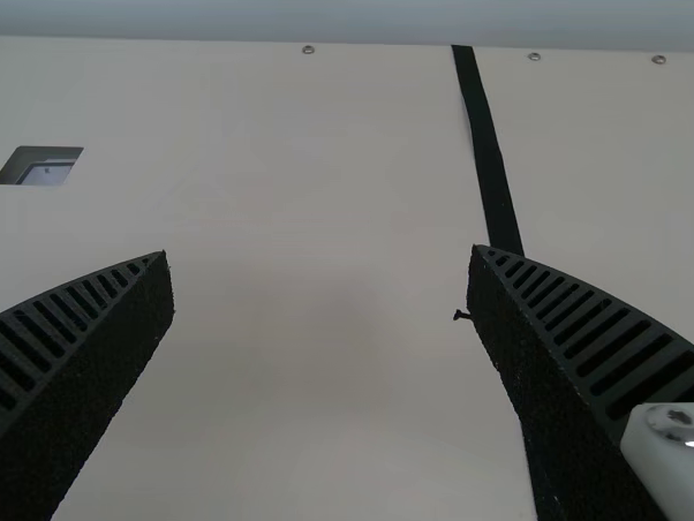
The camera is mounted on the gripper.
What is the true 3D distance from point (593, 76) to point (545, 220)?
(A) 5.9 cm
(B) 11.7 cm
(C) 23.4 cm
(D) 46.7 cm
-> C
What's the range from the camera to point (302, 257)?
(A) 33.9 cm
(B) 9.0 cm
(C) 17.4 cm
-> A
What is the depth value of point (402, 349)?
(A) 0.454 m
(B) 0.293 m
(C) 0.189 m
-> B
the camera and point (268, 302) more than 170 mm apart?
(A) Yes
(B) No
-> A
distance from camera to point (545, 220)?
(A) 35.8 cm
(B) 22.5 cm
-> A
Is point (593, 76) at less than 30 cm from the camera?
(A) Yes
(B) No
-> B
